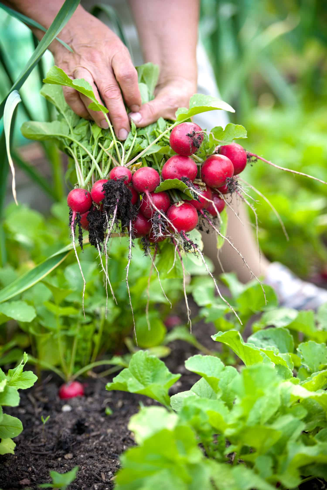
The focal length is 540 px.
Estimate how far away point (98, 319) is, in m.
0.611
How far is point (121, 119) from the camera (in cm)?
47.0
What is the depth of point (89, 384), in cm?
59.1
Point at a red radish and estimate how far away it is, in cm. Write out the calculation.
Location: (179, 168)
Endpoints: (162, 169), (197, 167)
Span in pixels = √((197 − 162)² + (169 − 167)²) = 35 px
True span ≈ 2.9 cm
Distance = focal length × true span ÷ span in pixels = 540 × 2.9 ÷ 35 = 44.7 cm
